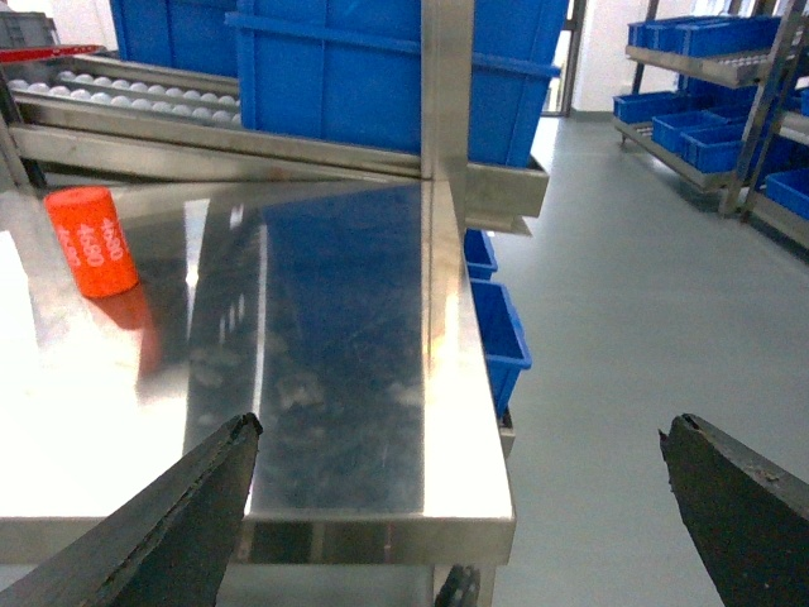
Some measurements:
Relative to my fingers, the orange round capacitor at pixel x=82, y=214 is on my left.
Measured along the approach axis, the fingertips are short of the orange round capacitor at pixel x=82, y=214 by 31 cm.
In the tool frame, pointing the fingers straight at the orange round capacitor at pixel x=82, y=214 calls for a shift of 28 cm to the left and 6 cm down.
